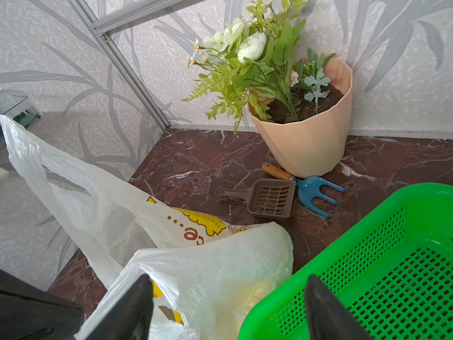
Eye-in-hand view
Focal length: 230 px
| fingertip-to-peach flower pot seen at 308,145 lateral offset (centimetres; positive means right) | 15.1 |
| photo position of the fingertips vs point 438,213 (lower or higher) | lower |
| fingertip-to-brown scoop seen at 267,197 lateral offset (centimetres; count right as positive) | 9.3 |
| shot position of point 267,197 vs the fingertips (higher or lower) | higher |
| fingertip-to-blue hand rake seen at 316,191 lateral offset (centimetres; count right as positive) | 18.9 |
